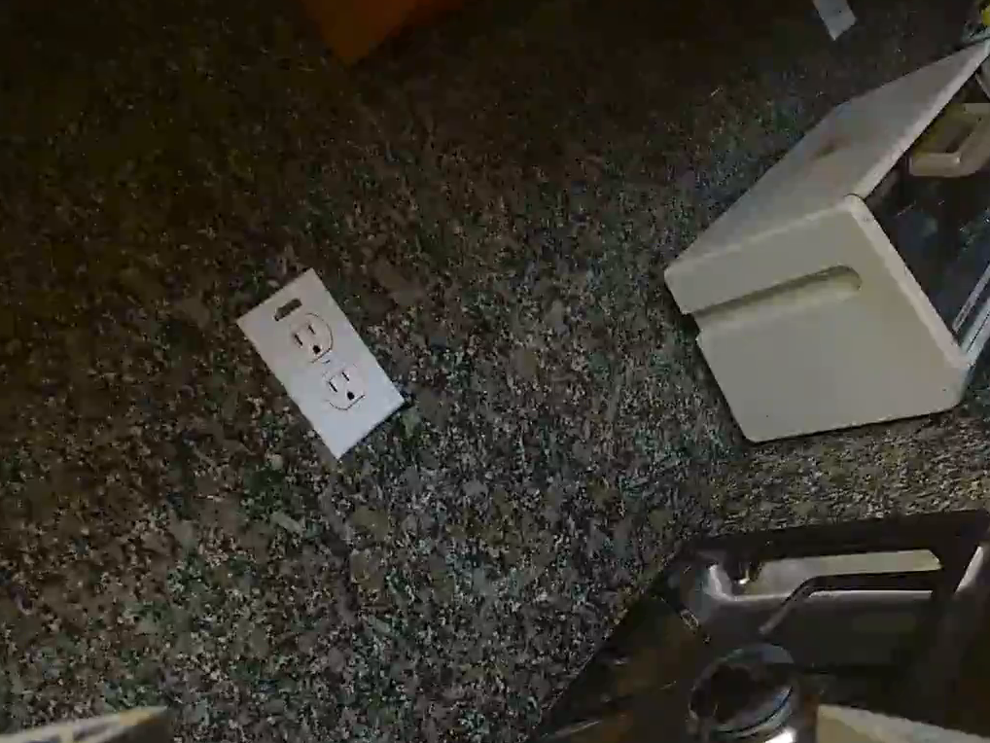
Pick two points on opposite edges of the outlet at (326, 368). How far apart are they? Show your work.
Real size ≈ 11.0 cm
Endpoints: (274, 295), (369, 430)
Size in the image = √((369 - 274)² + (430 - 295)²) = 165 px
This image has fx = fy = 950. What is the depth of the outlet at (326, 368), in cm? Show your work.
Distance from the camera = focal length × real size / size in the image = 950 × 11.0 / 165 = 63.3 cm
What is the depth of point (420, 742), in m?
0.646
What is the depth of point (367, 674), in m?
0.629
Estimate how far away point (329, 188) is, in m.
0.652
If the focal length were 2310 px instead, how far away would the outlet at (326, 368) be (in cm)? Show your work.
Distance from the camera = focal length × real size / size in the image = 2310 × 11.0 / 165 = 154.0 cm
